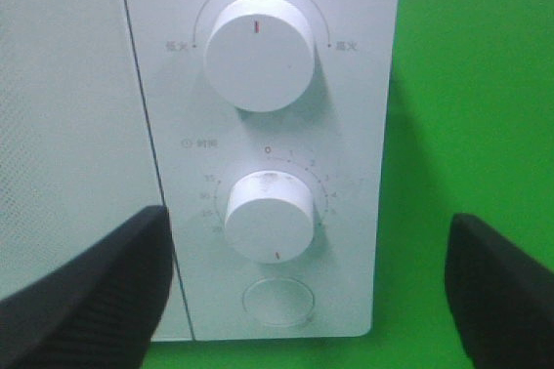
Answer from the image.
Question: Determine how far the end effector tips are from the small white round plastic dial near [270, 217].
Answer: ~7cm

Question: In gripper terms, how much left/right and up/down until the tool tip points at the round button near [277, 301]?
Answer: left by 2cm, then down by 9cm

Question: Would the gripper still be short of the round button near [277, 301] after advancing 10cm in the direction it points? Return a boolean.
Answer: false

